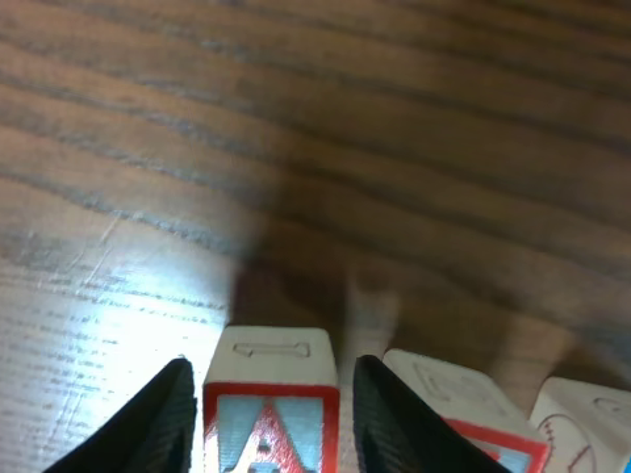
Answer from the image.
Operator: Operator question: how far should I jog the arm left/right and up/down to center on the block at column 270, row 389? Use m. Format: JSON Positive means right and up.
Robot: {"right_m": 0.001, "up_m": 0.007}
